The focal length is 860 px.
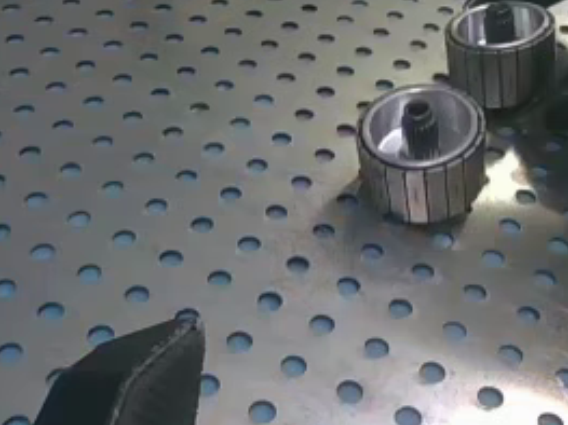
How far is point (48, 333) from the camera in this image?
0.215 metres

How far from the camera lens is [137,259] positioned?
234mm

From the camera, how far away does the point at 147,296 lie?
0.740ft

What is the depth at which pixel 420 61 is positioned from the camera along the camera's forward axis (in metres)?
0.306

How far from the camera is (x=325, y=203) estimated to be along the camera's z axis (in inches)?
9.88

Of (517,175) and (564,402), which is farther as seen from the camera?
(517,175)

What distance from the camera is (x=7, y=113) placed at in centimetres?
28.1

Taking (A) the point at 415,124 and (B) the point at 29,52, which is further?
(B) the point at 29,52

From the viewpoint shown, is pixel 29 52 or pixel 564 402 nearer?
pixel 564 402

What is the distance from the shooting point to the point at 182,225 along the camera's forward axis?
0.799ft

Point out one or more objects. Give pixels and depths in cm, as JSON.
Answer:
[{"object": "rollers", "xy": [424, 152], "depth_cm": 23.9}]

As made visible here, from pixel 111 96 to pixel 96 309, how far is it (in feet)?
0.308

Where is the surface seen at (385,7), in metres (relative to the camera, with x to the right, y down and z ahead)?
(0.040, -0.080, 0.335)

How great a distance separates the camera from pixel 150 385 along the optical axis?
8.4cm

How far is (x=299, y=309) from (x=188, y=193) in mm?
55

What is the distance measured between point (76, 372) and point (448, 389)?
0.442 ft

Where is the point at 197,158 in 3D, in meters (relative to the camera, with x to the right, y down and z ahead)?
(-0.026, -0.016, 0.265)

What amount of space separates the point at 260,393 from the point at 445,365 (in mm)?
47
